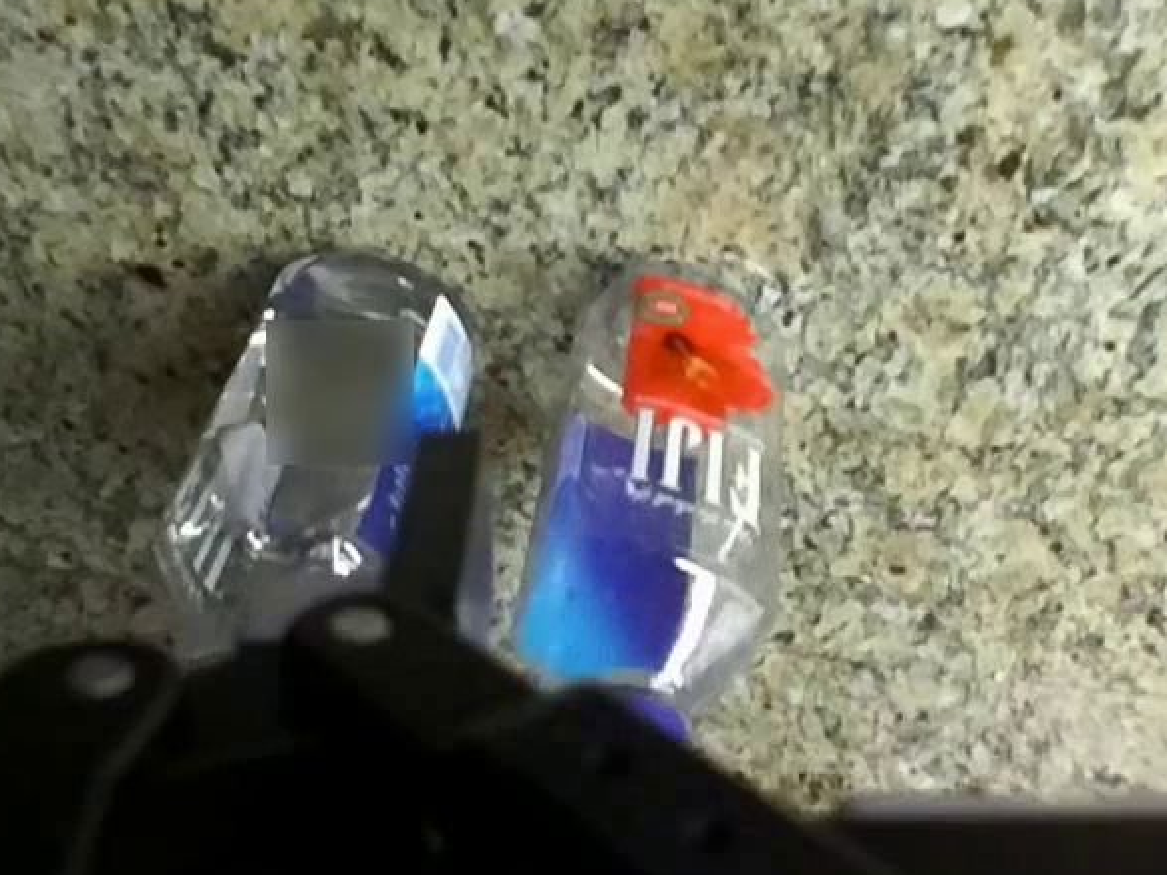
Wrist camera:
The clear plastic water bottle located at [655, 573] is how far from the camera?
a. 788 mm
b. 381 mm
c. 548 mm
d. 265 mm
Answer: b.
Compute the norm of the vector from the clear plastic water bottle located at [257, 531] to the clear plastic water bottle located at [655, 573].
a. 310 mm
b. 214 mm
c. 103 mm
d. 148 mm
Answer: c.
